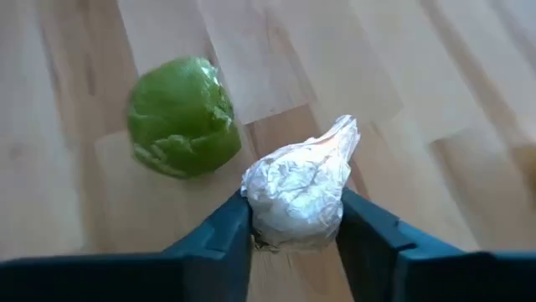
Looking at this photo, what's the depth of the white garlic bulb? Measure in cm. Digits only.
Answer:
8.8
What gripper opening do I need for the green lime? Measure in cm. Digits only.
Answer:
4.1
Work out how far the green lime is from the camera's viewpoint. Measure in cm. Digits only.
Answer:
10.1
